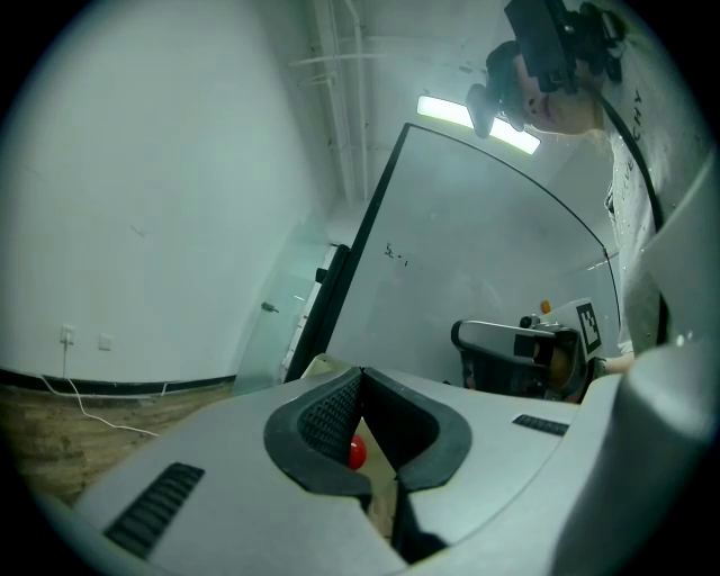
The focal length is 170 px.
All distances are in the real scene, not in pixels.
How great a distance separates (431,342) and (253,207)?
6.148 feet

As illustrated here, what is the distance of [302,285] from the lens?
261.3 cm

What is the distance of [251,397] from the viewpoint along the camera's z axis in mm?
65

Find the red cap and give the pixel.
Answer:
(357, 453)

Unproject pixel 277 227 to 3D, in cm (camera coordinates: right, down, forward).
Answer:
(-98.1, -70.2, 183.5)

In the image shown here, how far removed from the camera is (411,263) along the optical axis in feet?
0.930

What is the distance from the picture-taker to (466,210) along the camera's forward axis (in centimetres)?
33.5

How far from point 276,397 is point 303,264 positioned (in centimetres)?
262.1

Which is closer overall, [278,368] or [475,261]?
[475,261]

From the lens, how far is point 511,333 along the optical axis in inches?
4.74

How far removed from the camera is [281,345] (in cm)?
244.3

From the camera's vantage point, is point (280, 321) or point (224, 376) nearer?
point (224, 376)

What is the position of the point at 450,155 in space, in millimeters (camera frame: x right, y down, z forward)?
(278, -404, 409)

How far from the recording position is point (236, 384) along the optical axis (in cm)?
169.1

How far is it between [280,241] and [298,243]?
1.144 ft

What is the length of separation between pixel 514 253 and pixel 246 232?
1.924 metres

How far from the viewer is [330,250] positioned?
301.9cm
